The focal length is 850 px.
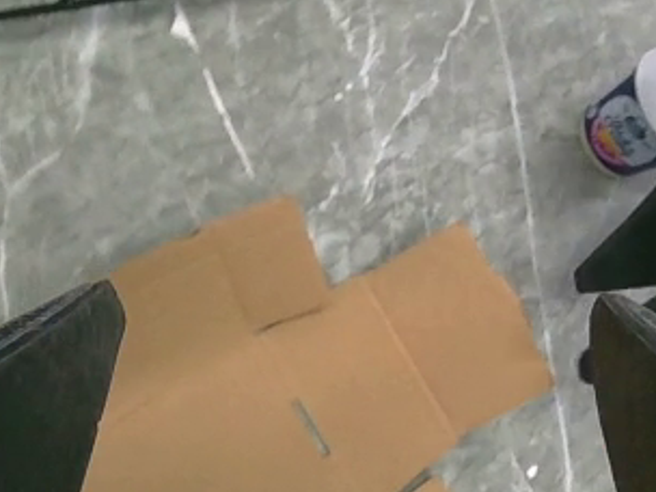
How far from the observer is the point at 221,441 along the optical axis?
1.247 ft

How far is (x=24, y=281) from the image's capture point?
0.36 metres

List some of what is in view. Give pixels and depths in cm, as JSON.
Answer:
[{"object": "small cup", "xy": [639, 113], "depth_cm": 48.1}]

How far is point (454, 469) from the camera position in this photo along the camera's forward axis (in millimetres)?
429

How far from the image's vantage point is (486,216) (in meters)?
0.48

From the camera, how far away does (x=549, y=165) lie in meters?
0.52

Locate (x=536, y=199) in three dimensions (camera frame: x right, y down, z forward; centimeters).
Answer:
(12.7, -2.8, 50.6)

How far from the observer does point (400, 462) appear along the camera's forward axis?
16.39 inches

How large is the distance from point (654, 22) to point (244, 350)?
0.42 meters

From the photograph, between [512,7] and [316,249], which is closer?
[316,249]

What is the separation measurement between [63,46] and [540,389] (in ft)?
1.00

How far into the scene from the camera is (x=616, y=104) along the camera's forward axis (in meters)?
0.50

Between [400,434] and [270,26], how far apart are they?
22.4 centimetres

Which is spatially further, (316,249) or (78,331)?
(316,249)

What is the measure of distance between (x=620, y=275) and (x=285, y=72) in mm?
206

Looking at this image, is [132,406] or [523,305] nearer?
[132,406]

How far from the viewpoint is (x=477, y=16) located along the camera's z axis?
1.732ft

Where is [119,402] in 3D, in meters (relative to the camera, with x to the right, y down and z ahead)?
(-0.087, 0.066, 0.365)
